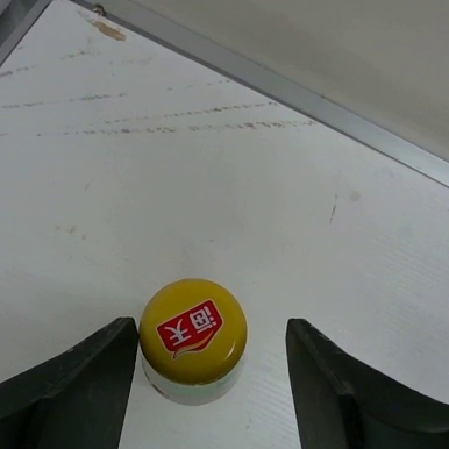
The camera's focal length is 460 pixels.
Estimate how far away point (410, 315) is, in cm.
33.9
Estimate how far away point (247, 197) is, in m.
0.352
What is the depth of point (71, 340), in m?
0.319
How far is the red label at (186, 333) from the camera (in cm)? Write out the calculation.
Real size ~ 1.9 cm
Edges: (164, 345), (221, 316)
Apparent size = sqrt((221 - 164)**2 + (345 - 316)**2) = 64 px
Distance from the camera = focal length * real size / apparent size = 460 * 1.9 / 64 = 13.7 cm
